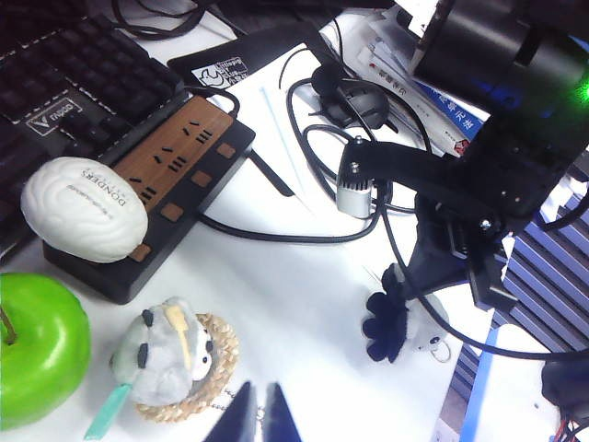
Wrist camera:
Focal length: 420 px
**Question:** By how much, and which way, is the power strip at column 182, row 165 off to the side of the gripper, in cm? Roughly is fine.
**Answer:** 9 left

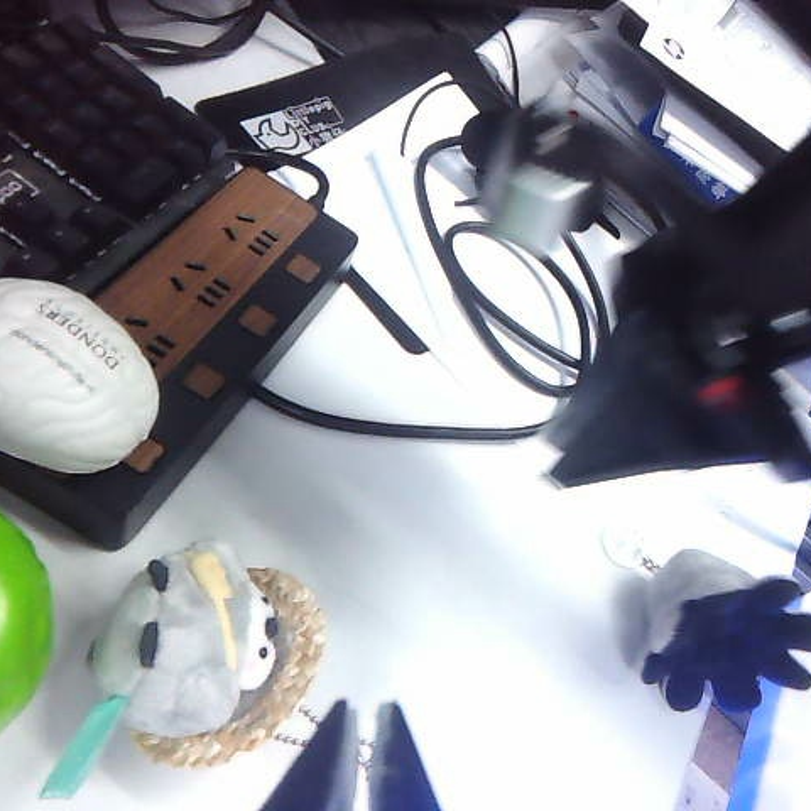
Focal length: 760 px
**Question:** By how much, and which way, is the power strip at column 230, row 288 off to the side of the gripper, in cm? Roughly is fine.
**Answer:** 9 left

